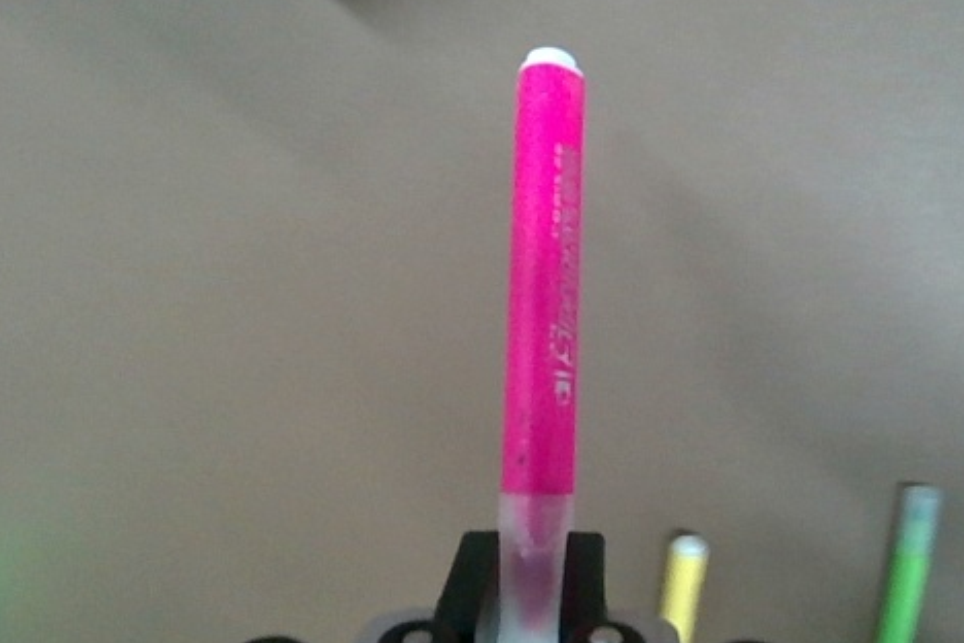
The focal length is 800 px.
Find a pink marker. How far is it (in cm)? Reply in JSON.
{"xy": [536, 512], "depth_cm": 15.4}
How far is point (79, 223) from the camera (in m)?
0.388
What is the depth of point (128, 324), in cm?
40.6
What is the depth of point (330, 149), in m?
0.367
